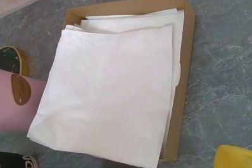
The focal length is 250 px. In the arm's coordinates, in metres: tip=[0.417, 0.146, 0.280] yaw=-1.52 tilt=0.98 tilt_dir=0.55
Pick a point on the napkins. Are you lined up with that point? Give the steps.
Napkins: pixel (114, 91)
Where the gripper would land if lowered straight down: (231, 157)
Offset right in the picture ≈ -0.138 m
Offset up in the picture ≈ 0.092 m
Picture right, in the arm's axes = (cos(yaw), sin(yaw)) = (cos(-1.52), sin(-1.52)) = (0.051, -0.999)
Picture up, in the arm's axes = (-sin(yaw), cos(yaw)) = (0.999, 0.051)
Move = offset right × picture right + offset up × picture up = -0.138 × (0.051, -0.999) + 0.092 × (0.999, 0.051) = (0.085, 0.143) m
Target = tip + move = (0.417, 0.146) + (0.085, 0.143) = (0.502, 0.289) m
Length of the move = √(0.085² + 0.143²) = 0.166 m
Lined up (within 0.02 m)? 0.166 ≥ 0.02, so no
